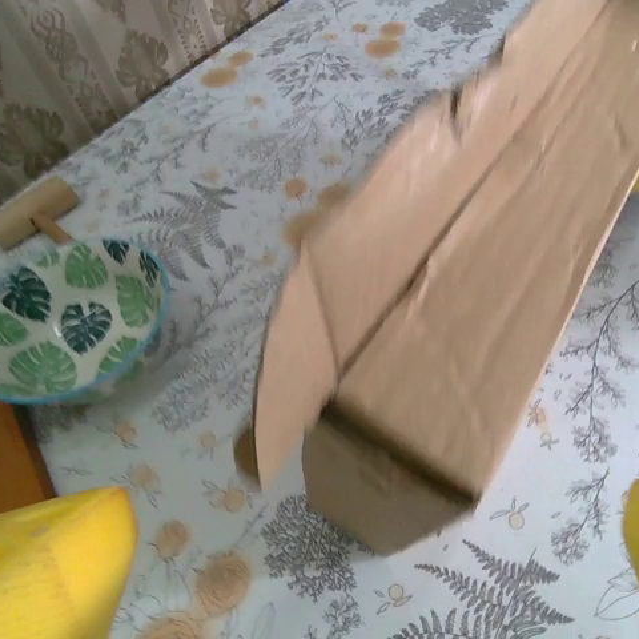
Question: To push the cardboard at pixel (x=427, y=298) off the farther of the photo's left and right edges, which side of it do I poke, right or left?
A: right B: left
Answer: A

Question: To blur out the part of the leaf-patterned bowl at pixel (x=64, y=332) for privacy, which half of the image should I blur, right or left?
A: left B: right
Answer: A

